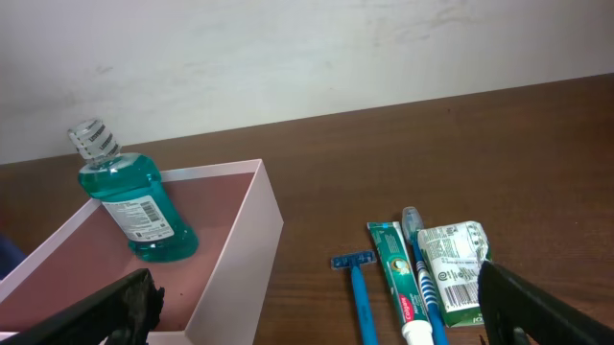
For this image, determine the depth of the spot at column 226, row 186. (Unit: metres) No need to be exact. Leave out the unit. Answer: 0.35
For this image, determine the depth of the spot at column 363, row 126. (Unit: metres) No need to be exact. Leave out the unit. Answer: 0.55
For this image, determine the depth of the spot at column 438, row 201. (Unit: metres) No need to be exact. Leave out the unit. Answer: 0.35
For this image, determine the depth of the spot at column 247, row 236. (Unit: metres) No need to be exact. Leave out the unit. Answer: 0.27
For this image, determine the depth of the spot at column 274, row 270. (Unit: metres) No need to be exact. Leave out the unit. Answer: 0.32
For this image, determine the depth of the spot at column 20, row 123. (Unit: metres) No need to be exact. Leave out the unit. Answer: 0.74
